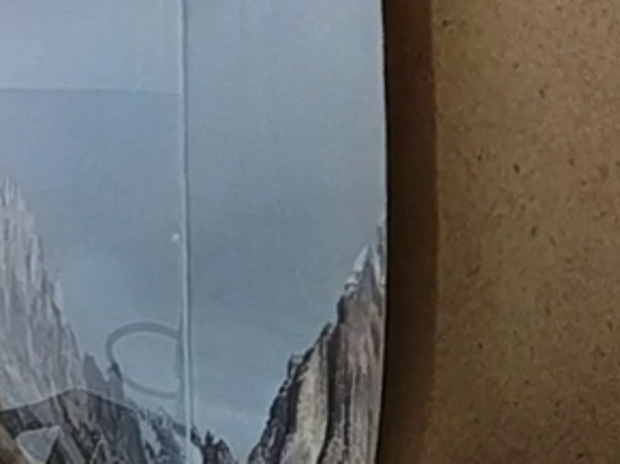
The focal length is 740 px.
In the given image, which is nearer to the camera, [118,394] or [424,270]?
[424,270]

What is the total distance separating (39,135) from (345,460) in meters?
0.148

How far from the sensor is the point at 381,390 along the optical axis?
0.094 m

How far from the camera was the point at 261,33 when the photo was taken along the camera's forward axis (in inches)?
4.56

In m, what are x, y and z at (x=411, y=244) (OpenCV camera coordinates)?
(0.013, 0.002, 0.092)

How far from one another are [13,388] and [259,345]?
15.2cm

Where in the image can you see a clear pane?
(75, 191)

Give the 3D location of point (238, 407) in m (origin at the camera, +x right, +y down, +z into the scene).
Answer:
(-0.012, 0.030, 0.121)

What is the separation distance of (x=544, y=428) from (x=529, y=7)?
1.83 inches

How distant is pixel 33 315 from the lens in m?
0.213

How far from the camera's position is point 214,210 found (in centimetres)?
12.8

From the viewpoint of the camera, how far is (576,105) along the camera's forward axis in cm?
7.4

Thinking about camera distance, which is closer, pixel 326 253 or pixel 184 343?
pixel 326 253

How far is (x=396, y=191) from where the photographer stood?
0.094 metres

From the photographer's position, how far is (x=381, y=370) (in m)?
0.094

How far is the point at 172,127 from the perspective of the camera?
140 mm

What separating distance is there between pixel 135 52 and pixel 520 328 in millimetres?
108

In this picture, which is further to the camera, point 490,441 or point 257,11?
point 257,11
